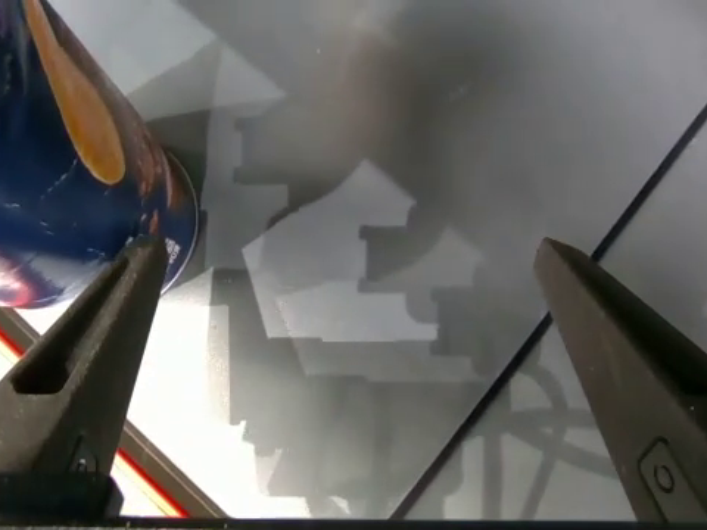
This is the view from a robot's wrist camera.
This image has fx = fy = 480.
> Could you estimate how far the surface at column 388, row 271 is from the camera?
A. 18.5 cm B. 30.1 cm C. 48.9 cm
A.
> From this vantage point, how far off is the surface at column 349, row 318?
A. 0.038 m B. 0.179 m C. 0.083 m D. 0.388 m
B.
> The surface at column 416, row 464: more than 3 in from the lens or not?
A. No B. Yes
B.
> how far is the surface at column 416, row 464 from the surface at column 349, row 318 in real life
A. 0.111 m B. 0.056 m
B.
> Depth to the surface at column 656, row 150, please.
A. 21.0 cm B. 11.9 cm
A.
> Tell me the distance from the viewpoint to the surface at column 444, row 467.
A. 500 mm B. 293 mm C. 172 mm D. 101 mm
C.
